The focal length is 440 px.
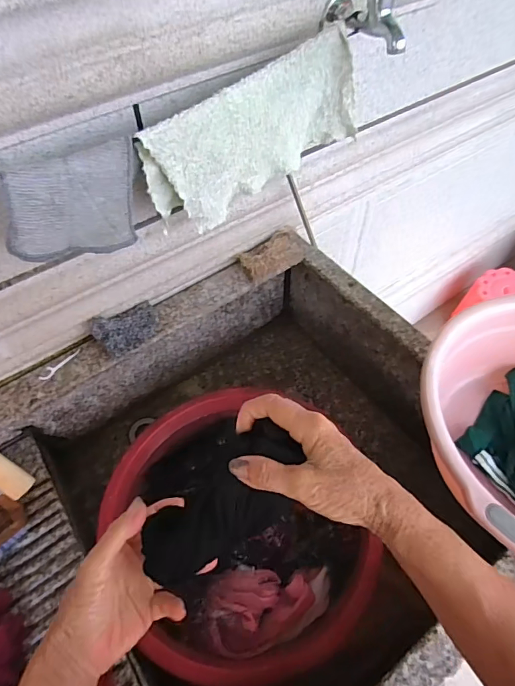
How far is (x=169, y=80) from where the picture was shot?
478mm

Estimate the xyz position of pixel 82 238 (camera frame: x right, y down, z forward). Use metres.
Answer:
(-0.191, -0.114, 0.484)

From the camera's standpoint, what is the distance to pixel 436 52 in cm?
71.4

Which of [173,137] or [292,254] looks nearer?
[173,137]

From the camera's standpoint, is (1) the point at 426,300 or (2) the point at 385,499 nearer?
(2) the point at 385,499

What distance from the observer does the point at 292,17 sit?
0.504 metres

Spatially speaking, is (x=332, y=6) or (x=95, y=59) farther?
(x=332, y=6)

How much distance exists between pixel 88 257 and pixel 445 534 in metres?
0.508

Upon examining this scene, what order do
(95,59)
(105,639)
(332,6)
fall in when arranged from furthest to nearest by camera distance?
(332,6) > (95,59) > (105,639)

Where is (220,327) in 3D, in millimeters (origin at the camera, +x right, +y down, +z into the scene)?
(-70, -29, 838)

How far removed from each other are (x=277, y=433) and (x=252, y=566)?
34.9cm

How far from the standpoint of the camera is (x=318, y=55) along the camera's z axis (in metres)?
0.507

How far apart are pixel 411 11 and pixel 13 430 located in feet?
2.823

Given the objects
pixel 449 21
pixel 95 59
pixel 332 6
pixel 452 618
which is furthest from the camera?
pixel 449 21

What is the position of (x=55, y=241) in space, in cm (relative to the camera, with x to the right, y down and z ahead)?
(-21.4, -10.7, 46.8)

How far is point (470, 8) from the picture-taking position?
0.700 metres

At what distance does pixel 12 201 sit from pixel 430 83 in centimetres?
70.2

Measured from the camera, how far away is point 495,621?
0.266 m

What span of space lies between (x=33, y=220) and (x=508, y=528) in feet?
1.716

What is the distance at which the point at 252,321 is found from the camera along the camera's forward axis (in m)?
0.891

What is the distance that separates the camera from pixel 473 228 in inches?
52.38

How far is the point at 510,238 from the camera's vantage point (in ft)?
5.131

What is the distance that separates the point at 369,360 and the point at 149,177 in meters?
0.469
